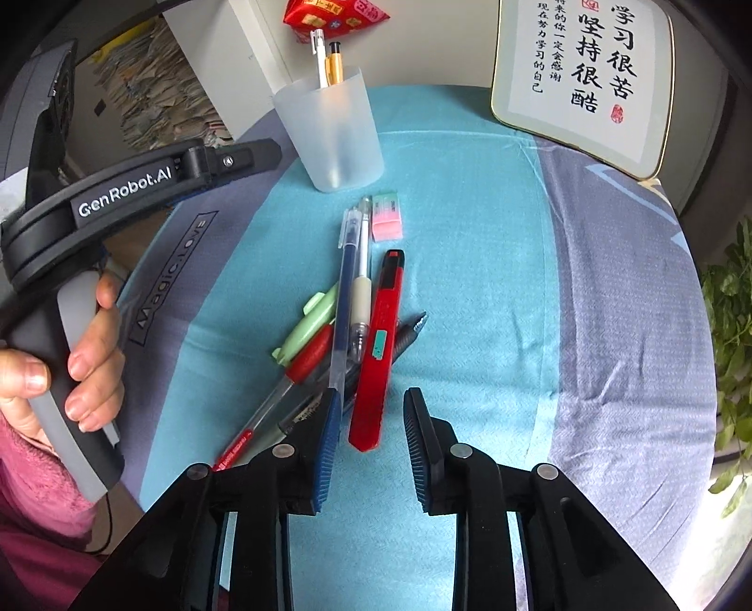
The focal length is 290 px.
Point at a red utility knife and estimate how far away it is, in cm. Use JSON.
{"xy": [379, 348], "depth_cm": 14.1}
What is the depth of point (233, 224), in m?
0.247
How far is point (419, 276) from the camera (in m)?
0.174
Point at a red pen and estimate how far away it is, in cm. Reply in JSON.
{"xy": [282, 390], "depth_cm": 15.3}
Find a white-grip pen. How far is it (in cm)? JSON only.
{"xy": [361, 278], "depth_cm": 16.4}
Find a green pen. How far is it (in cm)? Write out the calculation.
Location: (310, 325)
Edge pixels: (275, 360), (337, 292)
Size in the image = sqrt((337 - 275)**2 + (360 - 292)**2) = 92 px
True size ~ 5.4 cm
Depth = focal length * true size / size in the image = 290 * 5.4 / 92 = 17.0 cm
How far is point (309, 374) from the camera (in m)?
0.156
